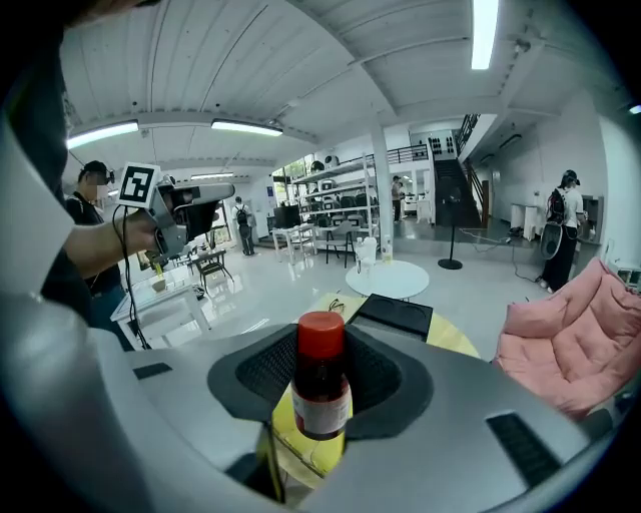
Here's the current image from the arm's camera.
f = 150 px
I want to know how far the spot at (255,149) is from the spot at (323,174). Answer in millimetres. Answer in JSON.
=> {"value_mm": 2070}
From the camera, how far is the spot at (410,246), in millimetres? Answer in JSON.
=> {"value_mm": 2948}
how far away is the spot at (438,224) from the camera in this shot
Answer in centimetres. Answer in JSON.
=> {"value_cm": 374}
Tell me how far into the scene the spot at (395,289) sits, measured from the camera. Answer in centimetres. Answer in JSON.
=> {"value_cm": 74}
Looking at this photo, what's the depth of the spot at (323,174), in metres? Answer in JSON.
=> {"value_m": 3.28}
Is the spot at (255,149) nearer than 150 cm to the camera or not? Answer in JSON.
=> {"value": false}
